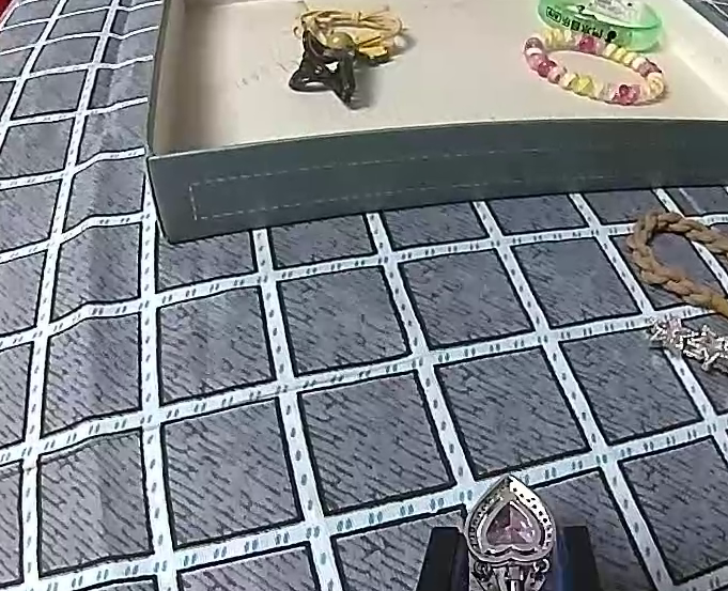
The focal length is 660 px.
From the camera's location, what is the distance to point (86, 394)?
180mm

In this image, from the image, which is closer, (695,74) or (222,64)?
(222,64)

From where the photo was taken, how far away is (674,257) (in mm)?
222

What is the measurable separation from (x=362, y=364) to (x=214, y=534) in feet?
0.209

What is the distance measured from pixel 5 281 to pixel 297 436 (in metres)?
0.127

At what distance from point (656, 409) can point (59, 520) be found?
0.171 metres

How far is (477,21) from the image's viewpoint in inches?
13.53

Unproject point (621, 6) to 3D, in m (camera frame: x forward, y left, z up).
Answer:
(0.365, -0.150, 0.187)

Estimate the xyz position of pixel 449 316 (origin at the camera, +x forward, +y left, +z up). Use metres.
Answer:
(0.199, -0.026, -0.006)

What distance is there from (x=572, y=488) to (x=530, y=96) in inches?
7.60

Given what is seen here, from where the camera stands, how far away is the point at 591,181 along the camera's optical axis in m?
0.241

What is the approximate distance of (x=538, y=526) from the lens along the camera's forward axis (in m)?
0.126

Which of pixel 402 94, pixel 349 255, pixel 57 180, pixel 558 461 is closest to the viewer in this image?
pixel 558 461

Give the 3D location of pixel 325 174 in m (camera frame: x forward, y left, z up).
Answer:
(0.214, 0.013, 0.039)

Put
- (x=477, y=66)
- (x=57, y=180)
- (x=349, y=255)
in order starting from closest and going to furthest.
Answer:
1. (x=349, y=255)
2. (x=57, y=180)
3. (x=477, y=66)

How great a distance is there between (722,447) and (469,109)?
6.89 inches

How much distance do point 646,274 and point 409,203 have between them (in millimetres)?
86

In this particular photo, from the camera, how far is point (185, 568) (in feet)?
0.480

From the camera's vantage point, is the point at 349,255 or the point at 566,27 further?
the point at 566,27

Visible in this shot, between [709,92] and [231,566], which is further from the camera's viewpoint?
[709,92]

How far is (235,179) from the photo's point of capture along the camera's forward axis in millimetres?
207

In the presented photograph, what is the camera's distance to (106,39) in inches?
13.13

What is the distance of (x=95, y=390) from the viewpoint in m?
0.180
